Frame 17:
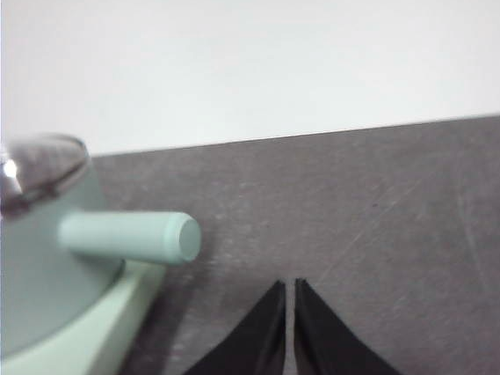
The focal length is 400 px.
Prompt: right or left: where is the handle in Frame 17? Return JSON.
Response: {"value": "left"}

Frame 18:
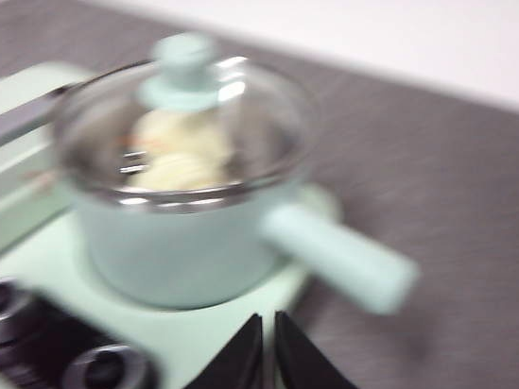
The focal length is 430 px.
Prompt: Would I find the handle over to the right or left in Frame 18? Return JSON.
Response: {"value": "right"}

